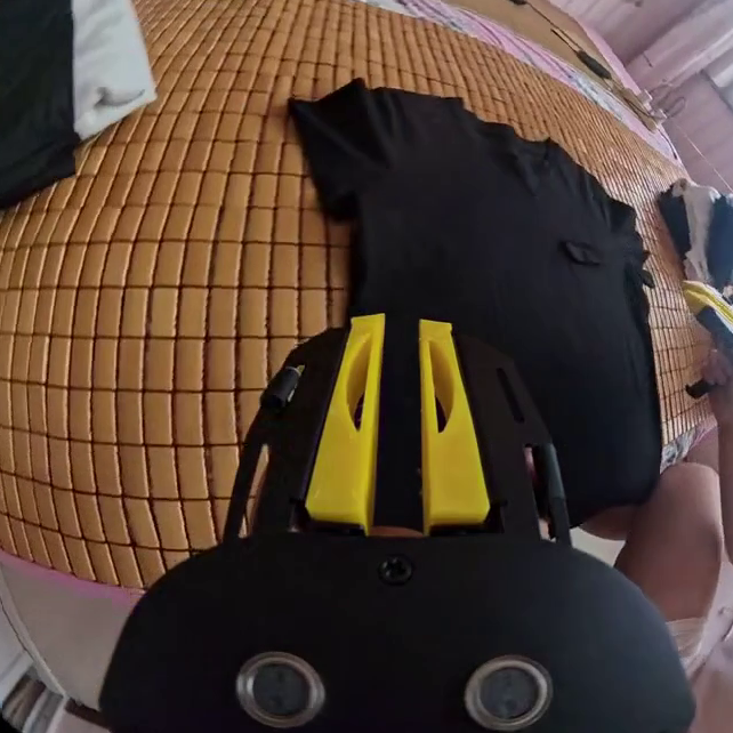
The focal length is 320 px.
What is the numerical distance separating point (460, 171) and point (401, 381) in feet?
0.940

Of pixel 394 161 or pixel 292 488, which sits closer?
pixel 292 488

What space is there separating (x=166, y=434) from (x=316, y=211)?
0.810 feet

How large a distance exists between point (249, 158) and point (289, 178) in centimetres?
5.2

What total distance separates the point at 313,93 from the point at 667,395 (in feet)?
2.548

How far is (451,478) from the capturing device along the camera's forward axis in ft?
0.229

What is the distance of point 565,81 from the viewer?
0.540 metres

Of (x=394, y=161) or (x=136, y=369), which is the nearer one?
(x=136, y=369)

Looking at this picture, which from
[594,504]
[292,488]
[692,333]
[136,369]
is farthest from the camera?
[692,333]

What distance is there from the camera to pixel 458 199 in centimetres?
34.4

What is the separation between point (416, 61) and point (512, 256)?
0.397m

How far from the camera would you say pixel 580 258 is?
15.62 inches

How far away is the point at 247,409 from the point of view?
258mm

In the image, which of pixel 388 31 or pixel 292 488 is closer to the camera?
pixel 292 488

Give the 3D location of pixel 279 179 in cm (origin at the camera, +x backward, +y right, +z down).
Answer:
(-29.0, -9.6, -18.8)

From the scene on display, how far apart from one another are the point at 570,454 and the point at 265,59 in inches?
26.26

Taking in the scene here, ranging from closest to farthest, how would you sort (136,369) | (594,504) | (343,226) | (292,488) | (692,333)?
1. (292,488)
2. (136,369)
3. (343,226)
4. (594,504)
5. (692,333)

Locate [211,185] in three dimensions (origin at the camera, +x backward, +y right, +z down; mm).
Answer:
(-270, -162, -173)

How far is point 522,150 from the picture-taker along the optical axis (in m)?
0.399

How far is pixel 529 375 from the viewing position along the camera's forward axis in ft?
1.118

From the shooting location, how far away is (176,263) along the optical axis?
0.251m

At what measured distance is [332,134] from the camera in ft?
0.997

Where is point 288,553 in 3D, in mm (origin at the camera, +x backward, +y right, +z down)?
(-55, -15, 35)
